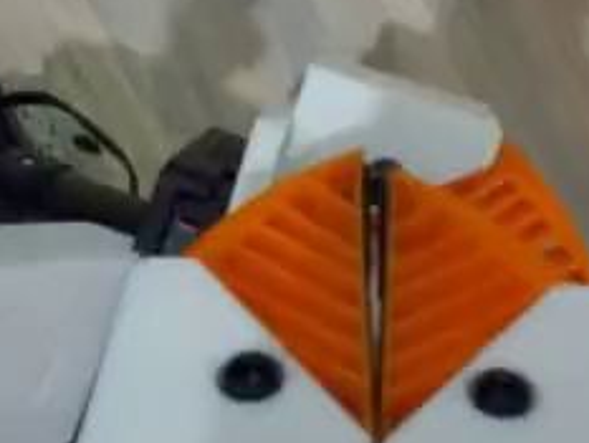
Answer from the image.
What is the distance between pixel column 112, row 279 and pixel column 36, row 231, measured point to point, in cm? 2.1
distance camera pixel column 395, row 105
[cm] 22.5
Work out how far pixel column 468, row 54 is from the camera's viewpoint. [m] 0.397
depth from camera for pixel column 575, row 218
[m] 0.408
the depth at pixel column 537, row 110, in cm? 39.8
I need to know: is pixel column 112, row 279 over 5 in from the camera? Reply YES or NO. YES.
